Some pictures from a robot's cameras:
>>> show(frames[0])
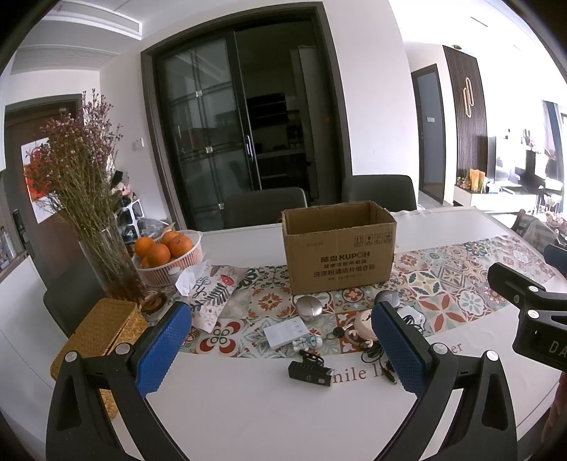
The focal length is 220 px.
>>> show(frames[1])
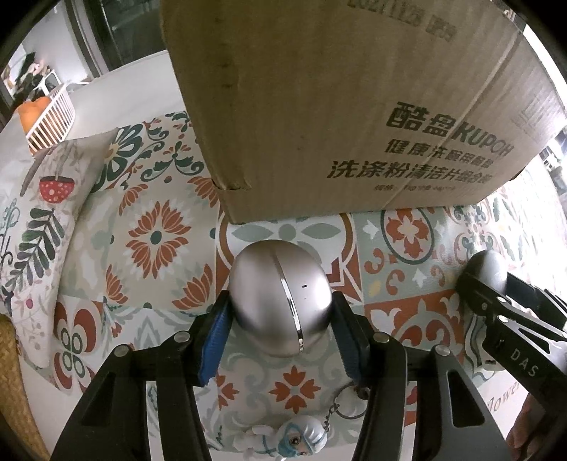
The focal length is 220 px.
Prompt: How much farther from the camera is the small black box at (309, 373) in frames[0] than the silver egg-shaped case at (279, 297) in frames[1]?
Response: 19.1cm

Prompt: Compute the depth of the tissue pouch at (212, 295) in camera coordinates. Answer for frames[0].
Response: 44.2cm

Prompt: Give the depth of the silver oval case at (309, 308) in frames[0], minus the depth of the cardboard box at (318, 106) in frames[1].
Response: 34.7cm

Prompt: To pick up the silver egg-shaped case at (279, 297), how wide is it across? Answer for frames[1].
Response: 4.8cm

